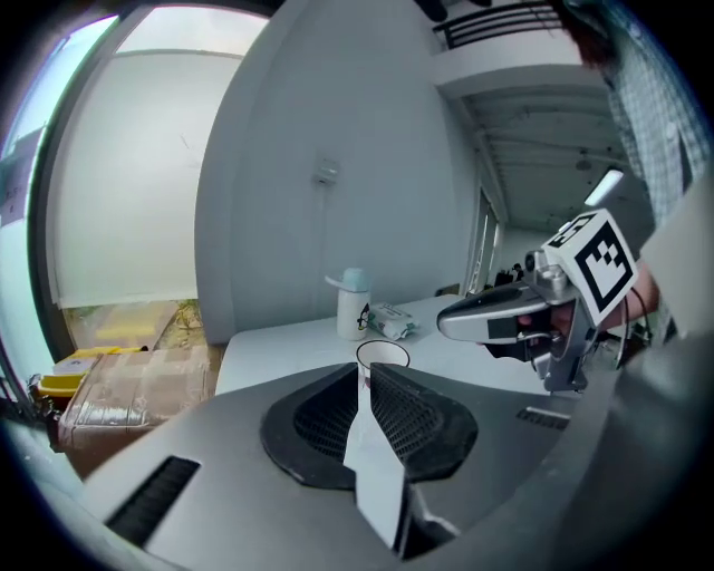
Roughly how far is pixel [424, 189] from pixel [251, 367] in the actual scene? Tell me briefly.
Straight line: 112.4 centimetres.

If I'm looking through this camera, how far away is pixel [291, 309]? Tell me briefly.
53.4 centimetres.

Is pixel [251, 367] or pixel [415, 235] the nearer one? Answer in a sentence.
Pretty sure it's pixel [251, 367].

